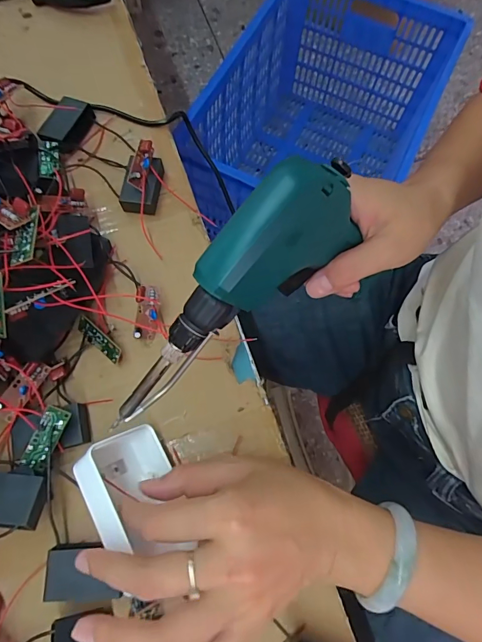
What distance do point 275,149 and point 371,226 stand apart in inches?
43.80

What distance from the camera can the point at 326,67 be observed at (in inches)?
47.05

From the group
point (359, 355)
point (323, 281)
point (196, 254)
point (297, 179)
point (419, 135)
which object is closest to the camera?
point (297, 179)

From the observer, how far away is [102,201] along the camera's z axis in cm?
36.0

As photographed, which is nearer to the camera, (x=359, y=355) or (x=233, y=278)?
(x=233, y=278)

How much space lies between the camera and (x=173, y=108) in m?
1.348

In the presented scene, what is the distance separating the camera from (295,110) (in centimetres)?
130.9

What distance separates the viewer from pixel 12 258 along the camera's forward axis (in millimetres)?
254

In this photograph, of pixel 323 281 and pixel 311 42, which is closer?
pixel 323 281

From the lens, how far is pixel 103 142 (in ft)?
1.240

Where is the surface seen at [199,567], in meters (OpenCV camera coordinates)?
(-0.021, 0.124, 0.209)

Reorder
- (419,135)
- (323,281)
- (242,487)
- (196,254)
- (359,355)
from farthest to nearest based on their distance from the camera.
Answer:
(419,135) > (359,355) > (196,254) > (323,281) > (242,487)

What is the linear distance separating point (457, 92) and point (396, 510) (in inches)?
61.12

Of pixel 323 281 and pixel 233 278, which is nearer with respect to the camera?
pixel 233 278

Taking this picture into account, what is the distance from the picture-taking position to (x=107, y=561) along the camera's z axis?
0.219 metres

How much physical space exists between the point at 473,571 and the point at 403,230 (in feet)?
0.680

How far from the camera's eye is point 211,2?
4.655 ft

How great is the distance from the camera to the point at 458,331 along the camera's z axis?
323mm

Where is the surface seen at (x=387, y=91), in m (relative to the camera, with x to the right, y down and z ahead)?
(0.431, -0.679, 1.168)

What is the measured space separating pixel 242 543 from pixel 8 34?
51.9cm

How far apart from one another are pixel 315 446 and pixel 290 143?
92.2 centimetres

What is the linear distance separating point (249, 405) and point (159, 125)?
273 mm

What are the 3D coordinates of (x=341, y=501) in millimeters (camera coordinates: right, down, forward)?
(62, 111, 254)
